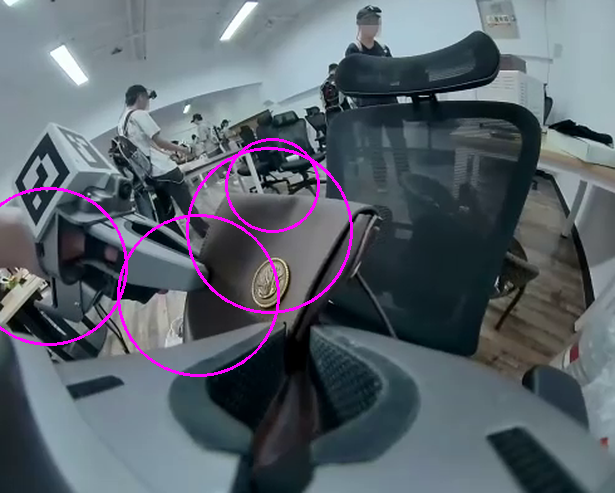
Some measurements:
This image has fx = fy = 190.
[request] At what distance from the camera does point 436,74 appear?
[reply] ~249 mm
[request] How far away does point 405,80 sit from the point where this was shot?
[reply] ~292 mm
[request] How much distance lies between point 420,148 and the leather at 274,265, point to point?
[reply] ~439 mm
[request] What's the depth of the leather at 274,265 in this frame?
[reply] ~123 mm
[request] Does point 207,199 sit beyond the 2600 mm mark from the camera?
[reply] yes
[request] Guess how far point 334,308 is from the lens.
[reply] ~541 mm
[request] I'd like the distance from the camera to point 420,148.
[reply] ~364 mm
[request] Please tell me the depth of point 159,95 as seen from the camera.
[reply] ~2520 mm
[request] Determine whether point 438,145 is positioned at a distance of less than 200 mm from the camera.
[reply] no
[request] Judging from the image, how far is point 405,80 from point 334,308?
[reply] ~600 mm
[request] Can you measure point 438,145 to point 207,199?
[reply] ~3752 mm
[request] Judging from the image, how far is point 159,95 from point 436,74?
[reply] ~4843 mm
